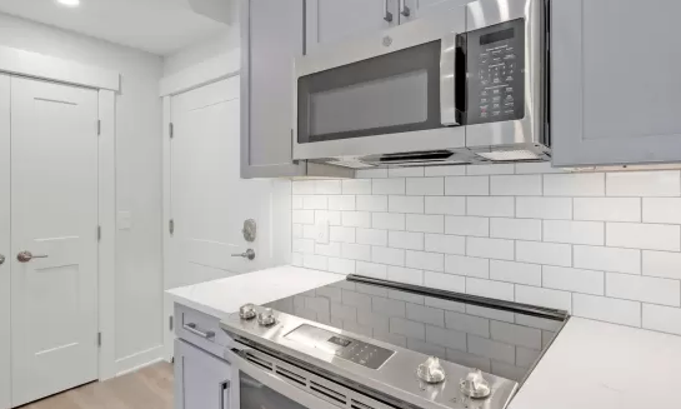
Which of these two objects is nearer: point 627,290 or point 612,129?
point 612,129

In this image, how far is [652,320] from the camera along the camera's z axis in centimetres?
131

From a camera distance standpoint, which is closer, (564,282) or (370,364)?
(370,364)

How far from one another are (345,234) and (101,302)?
77.0 inches

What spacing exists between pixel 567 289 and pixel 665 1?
0.87 m

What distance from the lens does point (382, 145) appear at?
1308 mm

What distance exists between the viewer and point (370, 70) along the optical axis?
1350 millimetres

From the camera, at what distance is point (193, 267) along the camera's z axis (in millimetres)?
2854

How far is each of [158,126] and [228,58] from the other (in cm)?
99

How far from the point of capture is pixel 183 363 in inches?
64.8

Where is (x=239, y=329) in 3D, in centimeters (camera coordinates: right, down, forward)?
(-33, 41, 130)

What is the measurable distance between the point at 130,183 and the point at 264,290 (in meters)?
1.76

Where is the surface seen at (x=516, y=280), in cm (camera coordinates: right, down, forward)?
(62, 27, 153)

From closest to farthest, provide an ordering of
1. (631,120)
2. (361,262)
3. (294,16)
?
(631,120) < (294,16) < (361,262)

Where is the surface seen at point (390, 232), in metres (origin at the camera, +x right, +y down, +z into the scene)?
(0.21, 0.12, 1.83)

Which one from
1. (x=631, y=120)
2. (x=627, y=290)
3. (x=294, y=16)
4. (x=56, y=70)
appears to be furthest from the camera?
(x=56, y=70)

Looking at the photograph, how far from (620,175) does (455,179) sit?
20.0 inches

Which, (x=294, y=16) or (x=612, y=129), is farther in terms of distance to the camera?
(x=294, y=16)

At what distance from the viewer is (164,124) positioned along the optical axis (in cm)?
303

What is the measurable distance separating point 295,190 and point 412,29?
3.67ft

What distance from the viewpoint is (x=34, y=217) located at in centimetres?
238

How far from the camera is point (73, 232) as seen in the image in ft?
8.42

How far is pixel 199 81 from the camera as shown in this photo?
2.65 meters
